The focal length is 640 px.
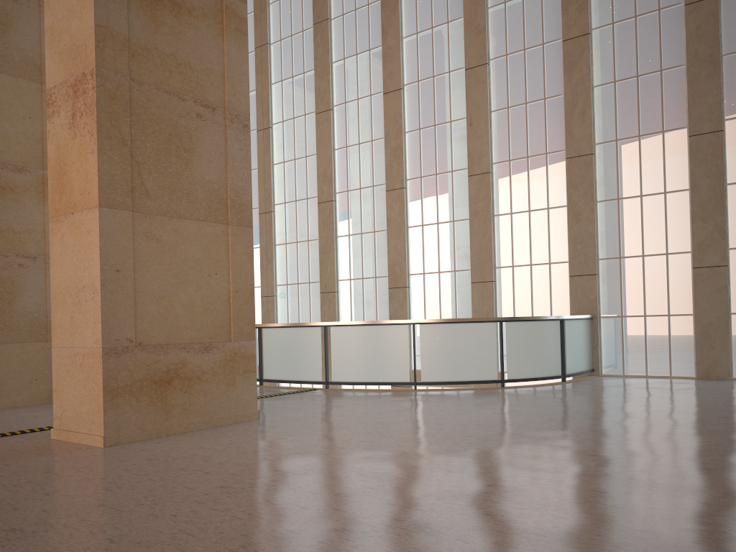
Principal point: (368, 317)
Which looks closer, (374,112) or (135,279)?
(135,279)

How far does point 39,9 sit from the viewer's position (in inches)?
602

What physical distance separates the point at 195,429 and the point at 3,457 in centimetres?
281

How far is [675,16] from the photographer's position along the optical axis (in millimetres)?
17197

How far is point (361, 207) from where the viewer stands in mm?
23707

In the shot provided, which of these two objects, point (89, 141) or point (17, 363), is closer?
point (89, 141)

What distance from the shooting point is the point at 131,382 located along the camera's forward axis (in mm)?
9662

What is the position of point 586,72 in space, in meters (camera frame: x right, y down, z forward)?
(6.35, -7.12, 18.51)

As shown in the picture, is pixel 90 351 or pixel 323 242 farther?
pixel 323 242

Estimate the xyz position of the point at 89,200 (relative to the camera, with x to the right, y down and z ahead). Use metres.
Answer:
(-4.14, -1.74, 9.46)

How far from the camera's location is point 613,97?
18.2 metres

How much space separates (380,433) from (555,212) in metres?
12.0

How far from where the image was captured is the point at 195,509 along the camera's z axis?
5.97 meters

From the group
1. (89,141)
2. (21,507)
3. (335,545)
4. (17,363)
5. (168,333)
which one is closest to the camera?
(335,545)

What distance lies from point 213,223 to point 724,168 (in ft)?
43.7

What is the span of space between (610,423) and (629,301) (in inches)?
348

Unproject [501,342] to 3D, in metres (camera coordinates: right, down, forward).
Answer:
(3.32, 0.62, 15.85)

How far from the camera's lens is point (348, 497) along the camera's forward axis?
6.24m

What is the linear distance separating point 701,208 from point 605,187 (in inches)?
105

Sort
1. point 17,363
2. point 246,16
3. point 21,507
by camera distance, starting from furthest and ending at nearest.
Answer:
point 17,363, point 246,16, point 21,507

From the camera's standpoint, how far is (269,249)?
86.9 feet

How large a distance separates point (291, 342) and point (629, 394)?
28.0ft

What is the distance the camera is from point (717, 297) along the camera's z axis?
650 inches
